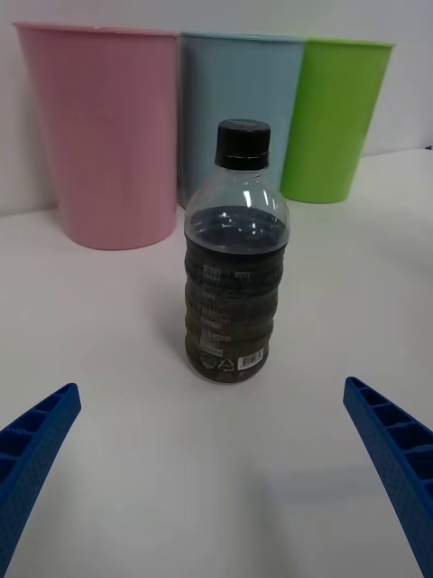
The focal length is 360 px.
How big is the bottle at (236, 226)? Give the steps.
Physical size ≈ 18.3 cm
Opposite edges: (236, 120), (236, 381)
Apparent size = 381 - 120 = 261 px
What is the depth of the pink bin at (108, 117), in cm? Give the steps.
Physical size ≈ 22.2 cm
Opposite edges: (96, 28), (96, 247)
Apparent size = 247 - 28 = 219 px
Distance = focal length * physical size / apparent size = 360 * 22.2 / 219 = 36.5 cm
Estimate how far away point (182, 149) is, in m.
0.493
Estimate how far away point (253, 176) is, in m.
0.204
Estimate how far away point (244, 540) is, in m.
0.191
